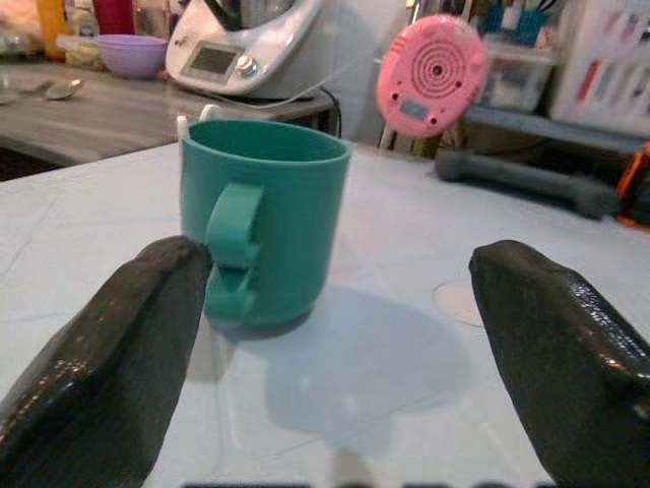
**will need to grip the mug, how wide is it
(Unit: cm)**
7.3 centimeters.

**Say the depth of the mug. (Unit: cm)**
17.0 centimeters.

